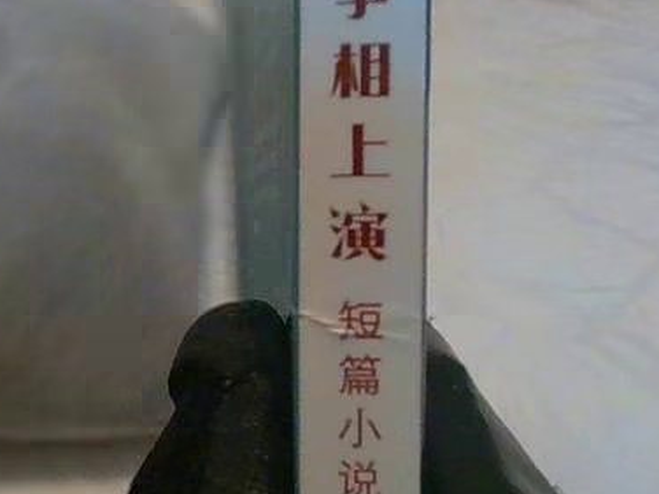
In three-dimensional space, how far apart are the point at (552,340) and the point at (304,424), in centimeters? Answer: 34.9
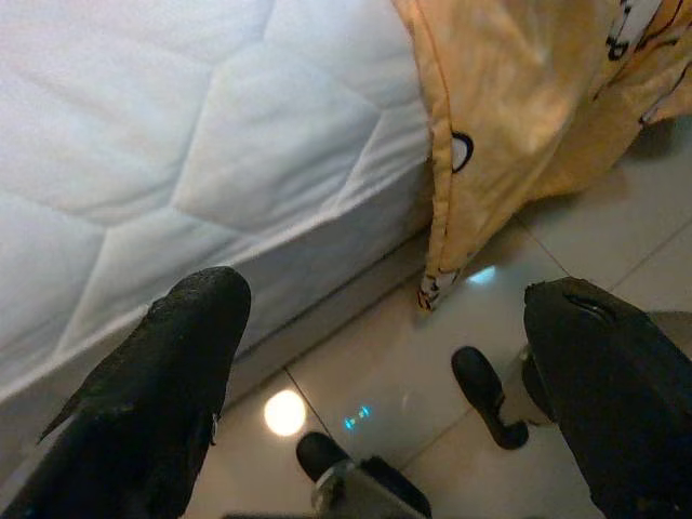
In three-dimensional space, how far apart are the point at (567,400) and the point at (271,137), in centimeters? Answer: 22.2
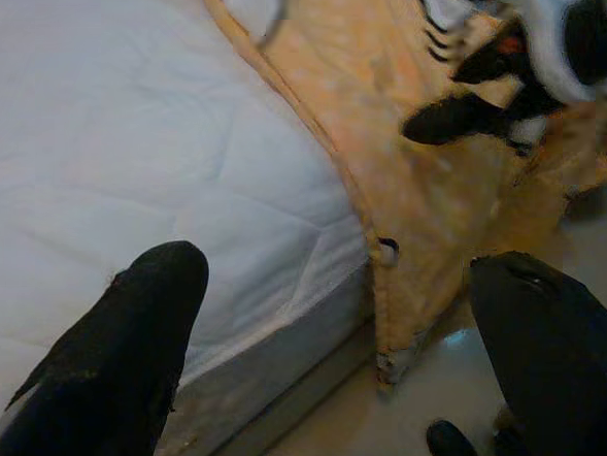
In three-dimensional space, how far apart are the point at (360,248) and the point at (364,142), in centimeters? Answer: 9.0
